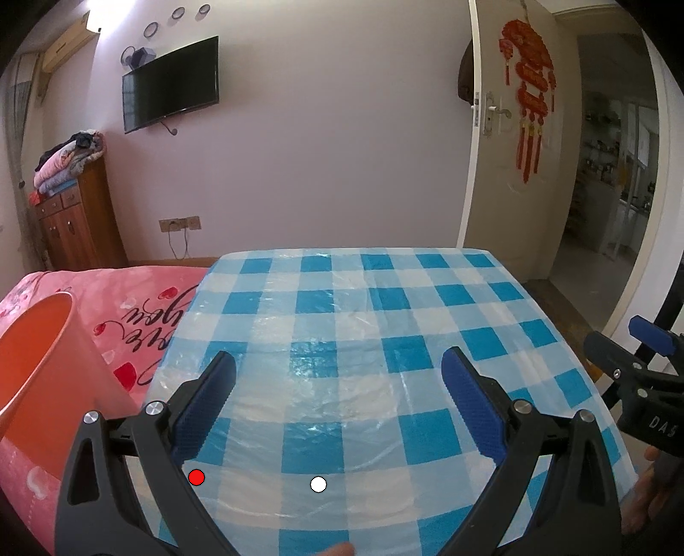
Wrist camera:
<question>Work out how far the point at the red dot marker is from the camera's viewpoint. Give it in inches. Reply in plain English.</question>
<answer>6.4 inches from the camera.</answer>
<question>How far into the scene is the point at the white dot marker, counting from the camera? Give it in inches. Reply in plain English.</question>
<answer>It's about 6.8 inches away.</answer>
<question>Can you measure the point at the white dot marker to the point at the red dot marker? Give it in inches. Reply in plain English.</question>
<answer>Best guess: 4.5 inches.</answer>
